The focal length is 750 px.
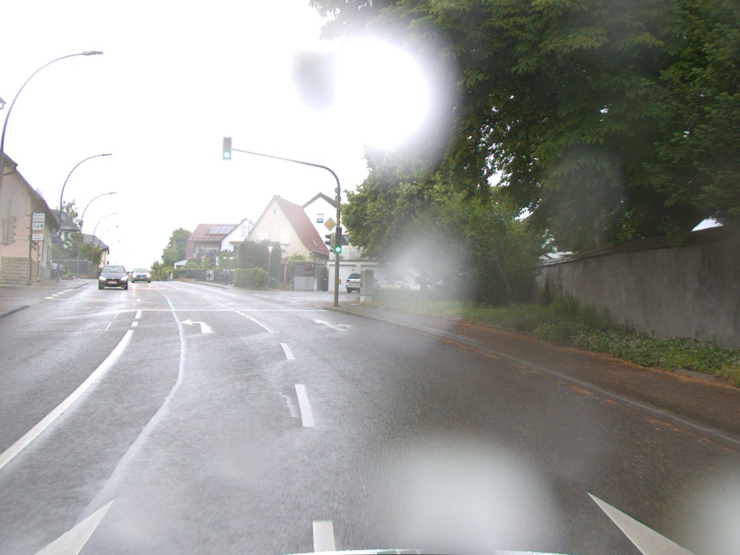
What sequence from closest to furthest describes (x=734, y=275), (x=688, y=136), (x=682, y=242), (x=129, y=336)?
(x=688, y=136) < (x=734, y=275) < (x=682, y=242) < (x=129, y=336)

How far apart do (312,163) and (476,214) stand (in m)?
9.00

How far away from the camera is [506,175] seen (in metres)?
24.8

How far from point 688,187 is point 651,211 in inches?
324

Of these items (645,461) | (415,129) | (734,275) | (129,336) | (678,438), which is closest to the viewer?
(645,461)

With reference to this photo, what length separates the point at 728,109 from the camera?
9505 millimetres

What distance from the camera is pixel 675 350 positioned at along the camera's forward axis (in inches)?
472

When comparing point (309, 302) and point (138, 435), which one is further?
point (309, 302)

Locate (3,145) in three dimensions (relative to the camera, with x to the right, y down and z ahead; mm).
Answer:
(-14639, -5020, 30385)

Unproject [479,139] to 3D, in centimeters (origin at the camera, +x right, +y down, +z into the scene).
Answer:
(366, -438, 2467)

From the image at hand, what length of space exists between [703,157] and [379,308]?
60.3 ft

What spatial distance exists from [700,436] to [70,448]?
5739 mm

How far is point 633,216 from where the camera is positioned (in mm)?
17390

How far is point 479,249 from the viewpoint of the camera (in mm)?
25002

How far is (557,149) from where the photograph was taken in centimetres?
1190

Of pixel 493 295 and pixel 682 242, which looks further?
pixel 493 295

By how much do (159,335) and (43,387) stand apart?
24.0ft

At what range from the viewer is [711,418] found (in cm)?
738

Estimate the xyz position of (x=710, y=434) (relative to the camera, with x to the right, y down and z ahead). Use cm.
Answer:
(326, 143, 703)

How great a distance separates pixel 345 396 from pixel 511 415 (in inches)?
88.5

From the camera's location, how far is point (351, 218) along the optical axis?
3786cm

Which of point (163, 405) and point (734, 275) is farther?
point (734, 275)

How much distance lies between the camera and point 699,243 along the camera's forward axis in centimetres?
1398
